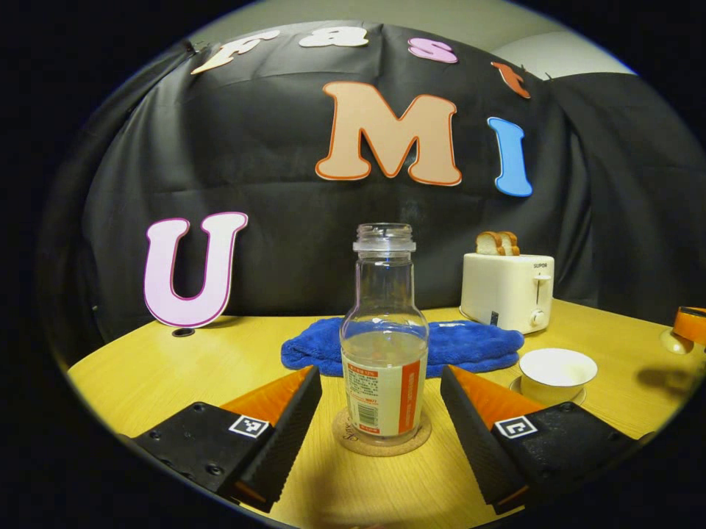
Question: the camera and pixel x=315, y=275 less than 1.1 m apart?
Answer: yes

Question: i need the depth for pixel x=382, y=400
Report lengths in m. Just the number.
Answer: 0.121

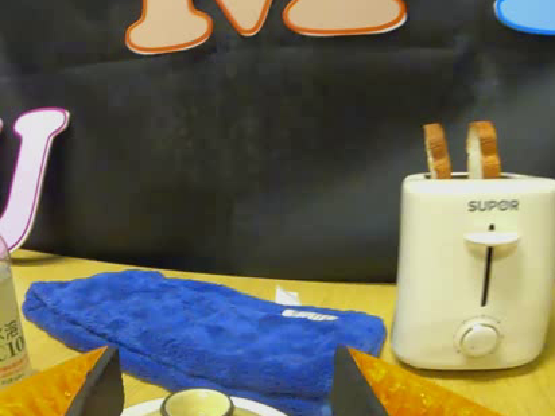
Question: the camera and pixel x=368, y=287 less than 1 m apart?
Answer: yes

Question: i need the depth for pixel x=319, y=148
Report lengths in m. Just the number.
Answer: 0.561

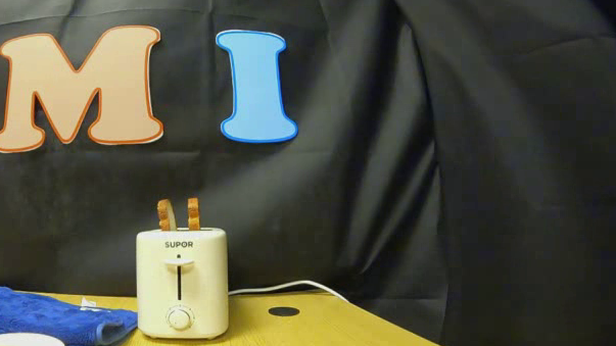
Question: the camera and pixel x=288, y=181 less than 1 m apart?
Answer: yes

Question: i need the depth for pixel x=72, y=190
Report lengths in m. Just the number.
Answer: 0.540

